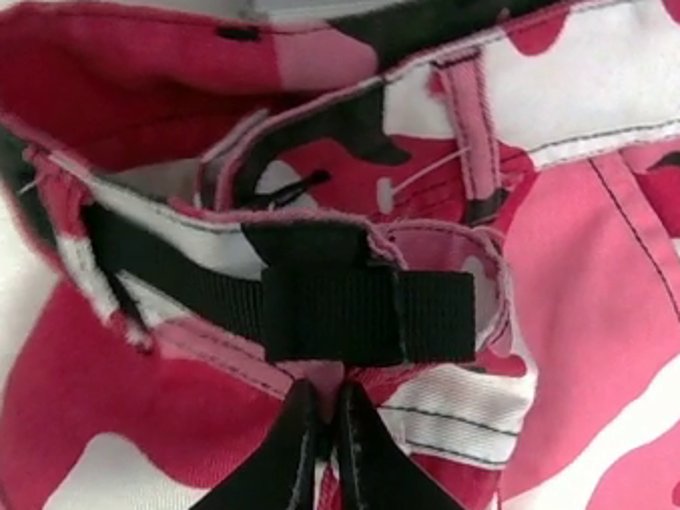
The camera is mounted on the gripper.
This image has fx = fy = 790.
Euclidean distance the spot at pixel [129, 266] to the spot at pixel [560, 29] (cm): 10.0
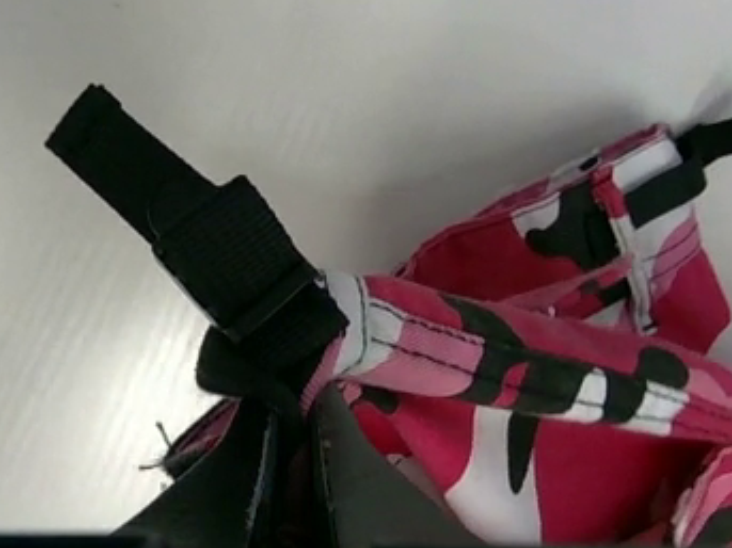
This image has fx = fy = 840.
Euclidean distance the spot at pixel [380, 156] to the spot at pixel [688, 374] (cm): 13.3
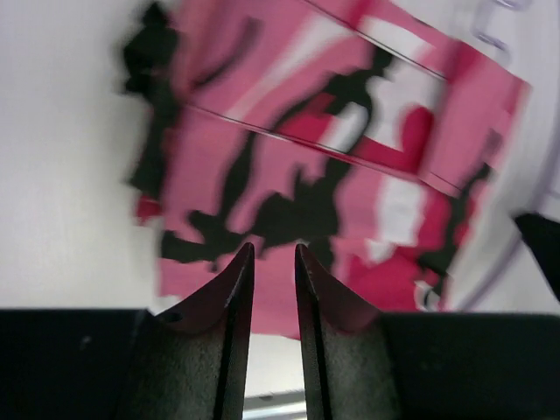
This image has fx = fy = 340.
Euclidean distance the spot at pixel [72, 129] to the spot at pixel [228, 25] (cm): 12.7
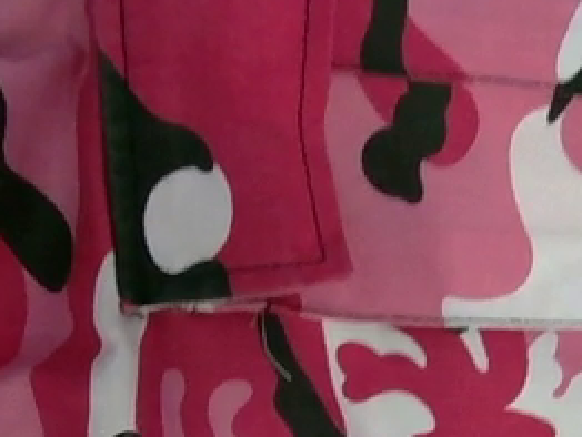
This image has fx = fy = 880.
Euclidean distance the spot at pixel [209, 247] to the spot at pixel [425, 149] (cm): 7.2
